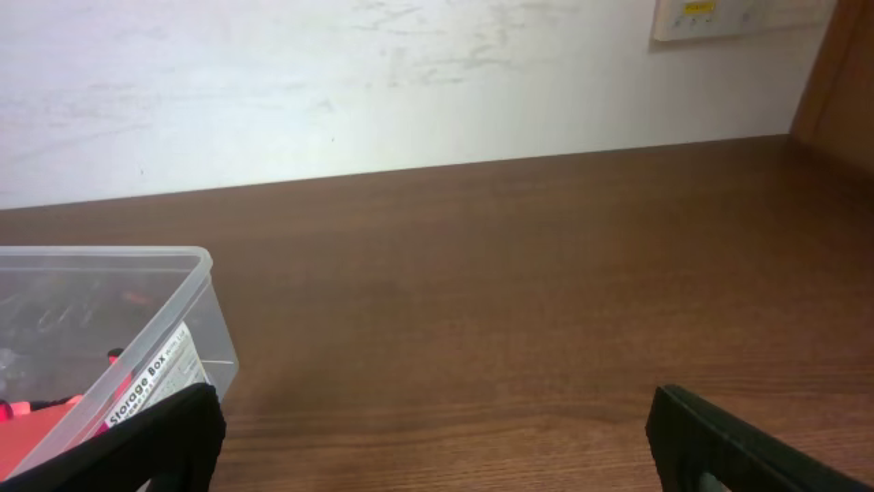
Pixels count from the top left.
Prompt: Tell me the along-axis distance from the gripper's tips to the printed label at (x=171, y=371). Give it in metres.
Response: For the fingertips to be even with the printed label at (x=171, y=371), the arm must advance 0.122 m.

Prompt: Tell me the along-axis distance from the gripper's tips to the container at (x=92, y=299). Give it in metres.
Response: For the fingertips to be even with the container at (x=92, y=299), the arm must advance 0.207 m.

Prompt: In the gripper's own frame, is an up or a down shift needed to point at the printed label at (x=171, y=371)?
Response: To aim directly at the printed label at (x=171, y=371), the end effector must shift, in its own frame, down.

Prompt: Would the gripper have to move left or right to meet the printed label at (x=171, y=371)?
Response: To line up with the printed label at (x=171, y=371), the gripper must shift left.

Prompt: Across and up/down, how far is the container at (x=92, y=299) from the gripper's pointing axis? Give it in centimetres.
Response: The alignment correction needed for the container at (x=92, y=299) in the gripper's frame is 25.6 cm to the left and 10.2 cm down.

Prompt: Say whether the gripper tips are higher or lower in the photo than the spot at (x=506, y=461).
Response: The gripper tips are higher in the photo.

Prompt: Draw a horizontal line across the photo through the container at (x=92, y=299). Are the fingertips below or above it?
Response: In the photo, the fingertips are below the container at (x=92, y=299).

